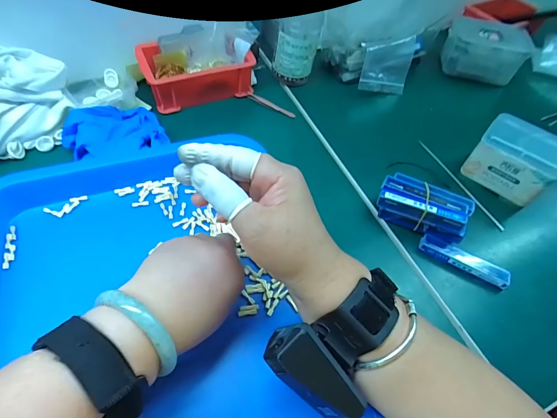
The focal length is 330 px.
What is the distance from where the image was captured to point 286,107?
48.5cm

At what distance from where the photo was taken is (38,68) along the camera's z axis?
407mm

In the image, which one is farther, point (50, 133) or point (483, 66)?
point (483, 66)

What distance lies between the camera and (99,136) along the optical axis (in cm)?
38.9

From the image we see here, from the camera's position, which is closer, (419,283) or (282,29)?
(419,283)

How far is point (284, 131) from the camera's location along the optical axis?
0.471 metres

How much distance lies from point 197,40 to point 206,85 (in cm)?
7.5

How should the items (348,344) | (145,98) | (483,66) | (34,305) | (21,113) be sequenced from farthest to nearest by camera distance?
1. (483,66)
2. (145,98)
3. (21,113)
4. (34,305)
5. (348,344)

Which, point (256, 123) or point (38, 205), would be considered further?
point (256, 123)

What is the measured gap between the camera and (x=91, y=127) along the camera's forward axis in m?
0.383

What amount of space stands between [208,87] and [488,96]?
0.504 meters

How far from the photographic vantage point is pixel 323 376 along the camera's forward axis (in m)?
0.203

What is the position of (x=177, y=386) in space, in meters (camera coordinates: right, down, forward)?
(-0.083, 0.146, 0.272)

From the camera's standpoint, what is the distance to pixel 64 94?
0.415m

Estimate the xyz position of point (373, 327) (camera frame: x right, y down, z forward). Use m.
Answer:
(0.060, 0.074, 0.208)

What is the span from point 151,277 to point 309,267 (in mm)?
108

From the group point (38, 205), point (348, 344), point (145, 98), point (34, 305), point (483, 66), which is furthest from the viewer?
point (483, 66)

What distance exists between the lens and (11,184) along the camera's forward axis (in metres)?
0.330

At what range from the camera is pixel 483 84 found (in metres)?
0.600

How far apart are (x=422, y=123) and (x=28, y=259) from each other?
634 millimetres

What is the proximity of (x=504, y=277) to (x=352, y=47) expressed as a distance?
378 mm

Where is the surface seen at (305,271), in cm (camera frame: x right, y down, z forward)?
(1.7, 4.0, 21.1)

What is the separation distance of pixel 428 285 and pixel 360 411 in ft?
0.560
